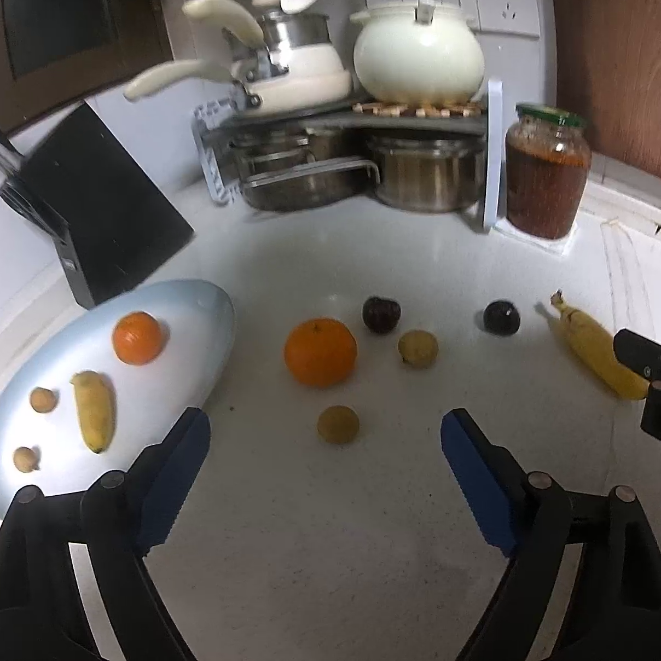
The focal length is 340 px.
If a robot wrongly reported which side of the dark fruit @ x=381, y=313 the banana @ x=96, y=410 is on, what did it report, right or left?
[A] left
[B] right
B

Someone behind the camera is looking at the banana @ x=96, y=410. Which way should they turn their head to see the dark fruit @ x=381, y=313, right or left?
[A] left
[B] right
B

